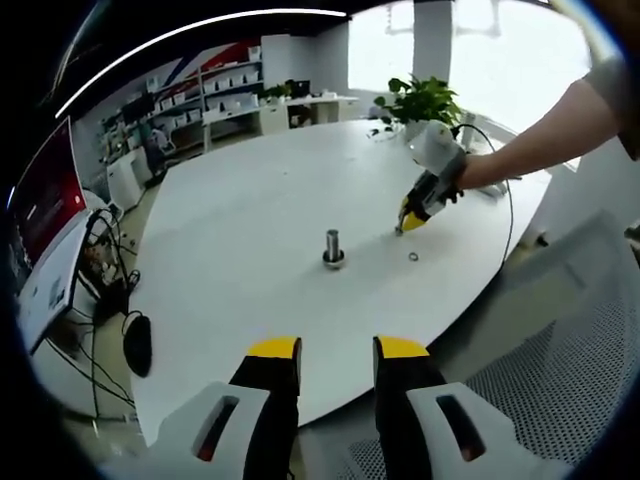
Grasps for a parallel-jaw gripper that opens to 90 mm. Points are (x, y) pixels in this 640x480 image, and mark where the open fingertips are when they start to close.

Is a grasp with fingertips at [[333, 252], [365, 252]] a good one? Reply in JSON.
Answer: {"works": false, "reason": "finger_hits_object"}

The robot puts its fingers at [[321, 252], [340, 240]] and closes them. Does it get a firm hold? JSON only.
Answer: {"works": true}

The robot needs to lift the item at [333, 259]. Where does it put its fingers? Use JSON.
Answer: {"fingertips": [[316, 249], [349, 248]]}

